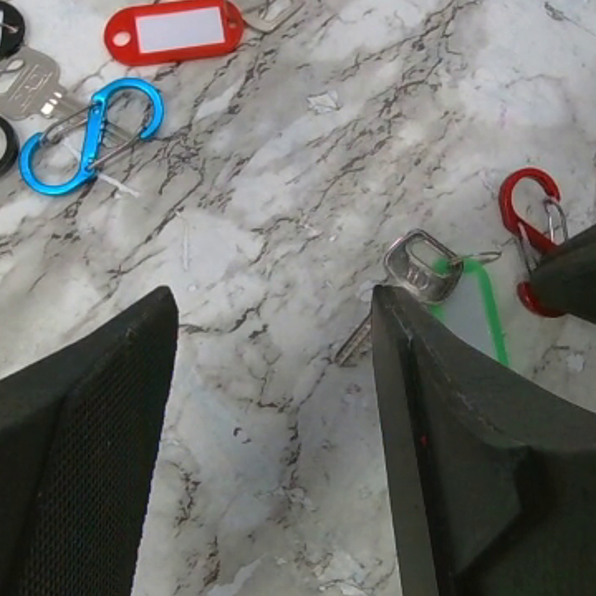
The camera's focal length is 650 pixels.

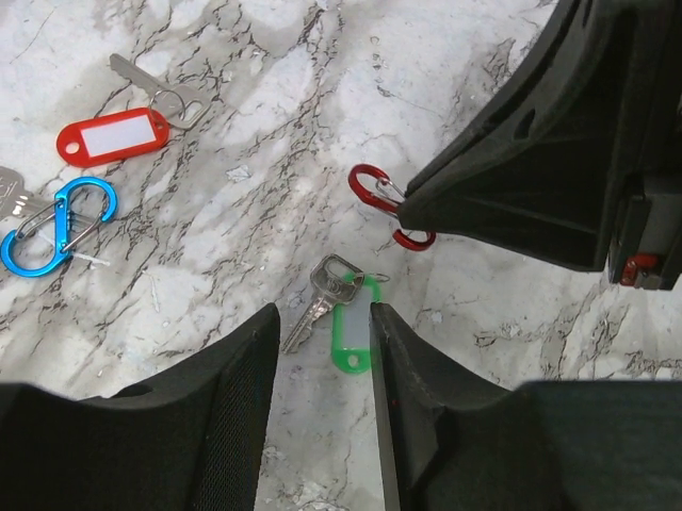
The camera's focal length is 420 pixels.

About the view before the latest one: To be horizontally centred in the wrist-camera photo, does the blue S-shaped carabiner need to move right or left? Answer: right
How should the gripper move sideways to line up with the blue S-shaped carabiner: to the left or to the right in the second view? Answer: left
